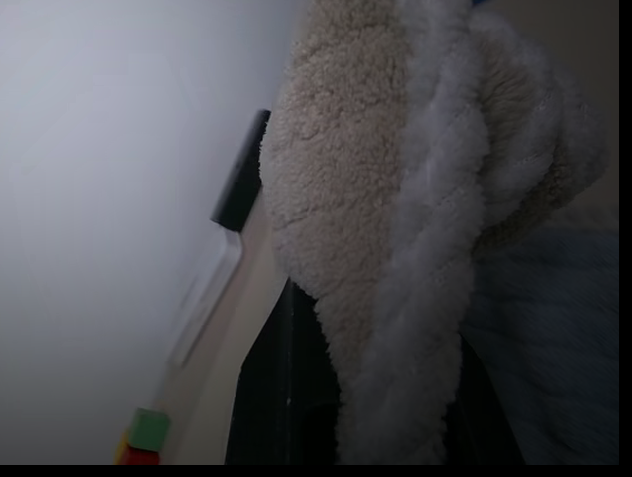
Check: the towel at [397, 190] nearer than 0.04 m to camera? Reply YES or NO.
NO
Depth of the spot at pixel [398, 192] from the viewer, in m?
0.061 m
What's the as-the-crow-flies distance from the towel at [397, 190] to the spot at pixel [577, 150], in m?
0.036 m
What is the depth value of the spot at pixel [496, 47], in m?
0.069 m
